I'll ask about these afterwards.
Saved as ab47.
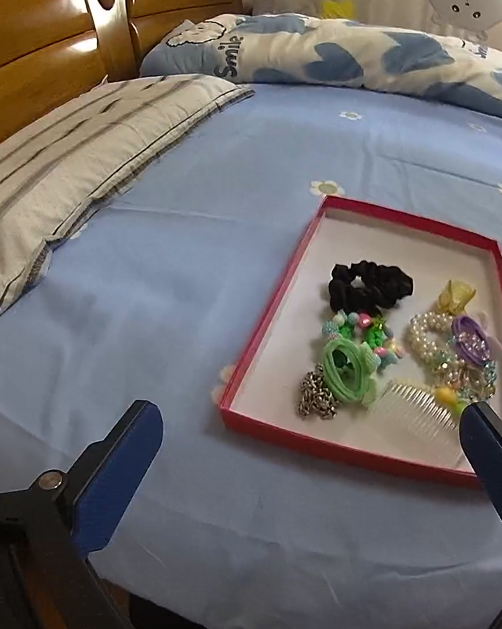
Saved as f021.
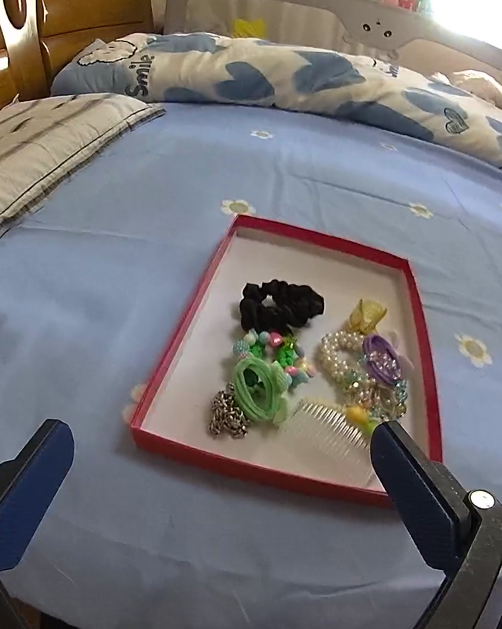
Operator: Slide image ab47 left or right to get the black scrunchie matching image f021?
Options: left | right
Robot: left
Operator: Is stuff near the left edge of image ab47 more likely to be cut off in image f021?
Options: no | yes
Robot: yes
